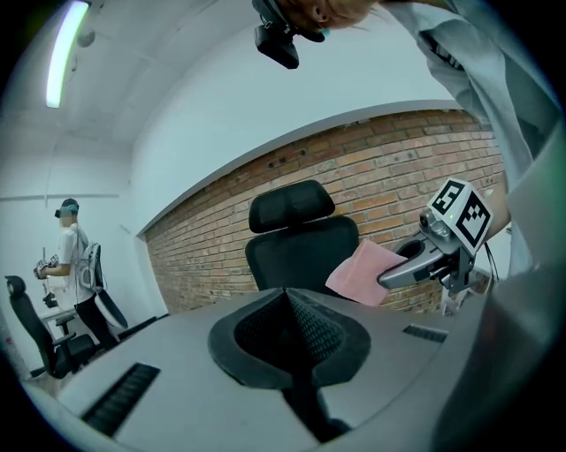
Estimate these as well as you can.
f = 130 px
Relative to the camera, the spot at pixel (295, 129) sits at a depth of 22 in.
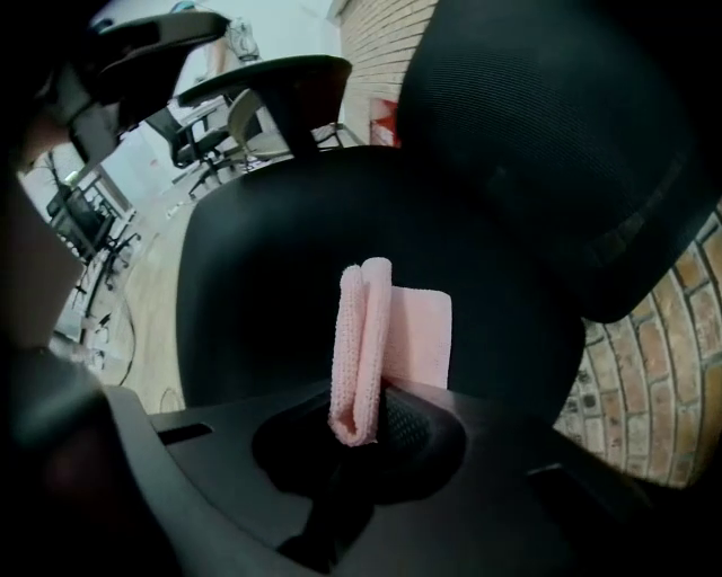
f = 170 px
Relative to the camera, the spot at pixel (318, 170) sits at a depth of 9 in.
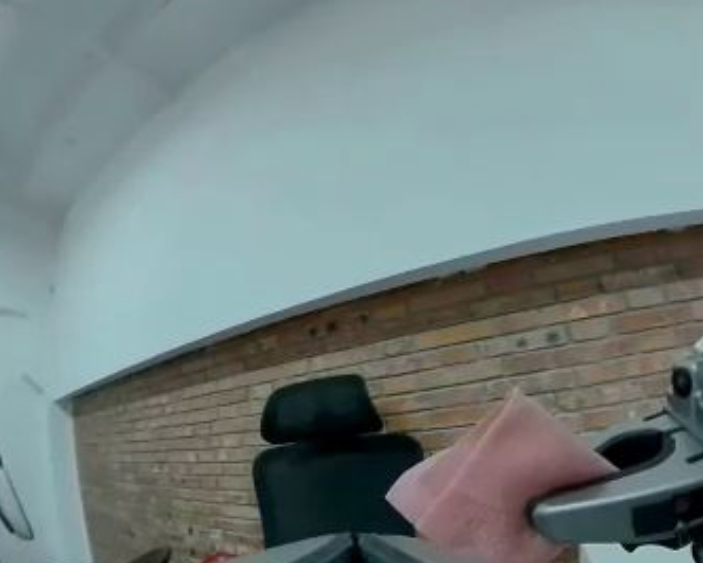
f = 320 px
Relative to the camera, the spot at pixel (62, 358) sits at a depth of 78 in.
